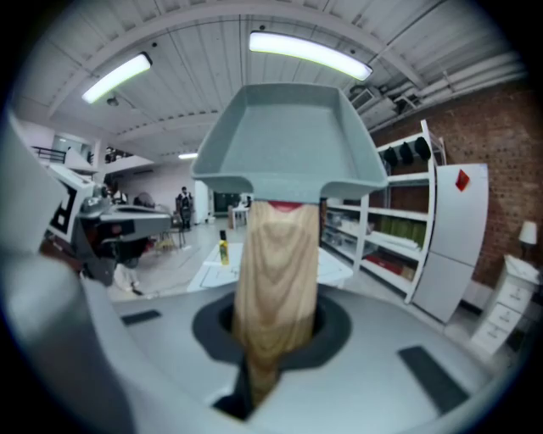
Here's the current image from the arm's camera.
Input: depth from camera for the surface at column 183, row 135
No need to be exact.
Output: Around 9 ft.
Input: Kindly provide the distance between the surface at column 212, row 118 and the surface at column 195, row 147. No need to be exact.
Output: Around 7 ft.
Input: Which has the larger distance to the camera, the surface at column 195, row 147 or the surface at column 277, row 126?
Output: The surface at column 195, row 147.
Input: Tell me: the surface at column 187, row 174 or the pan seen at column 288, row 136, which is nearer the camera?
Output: The pan seen at column 288, row 136.
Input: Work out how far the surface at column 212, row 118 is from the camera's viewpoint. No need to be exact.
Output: Around 7 ft.
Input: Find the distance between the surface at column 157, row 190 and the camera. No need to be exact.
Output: Around 15 ft.
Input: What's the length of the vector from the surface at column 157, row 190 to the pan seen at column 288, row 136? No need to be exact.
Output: Around 24 ft.
